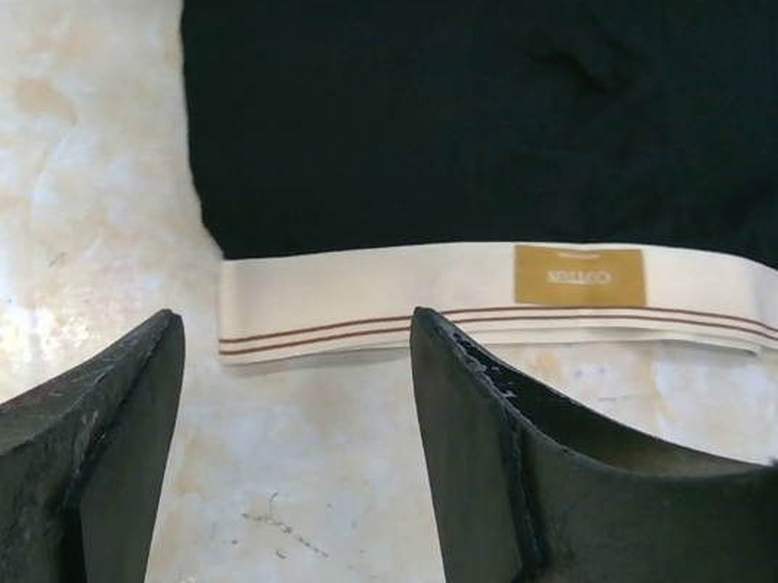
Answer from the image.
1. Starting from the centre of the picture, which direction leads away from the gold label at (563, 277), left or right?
Left.
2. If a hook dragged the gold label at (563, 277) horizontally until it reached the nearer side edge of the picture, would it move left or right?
Right.
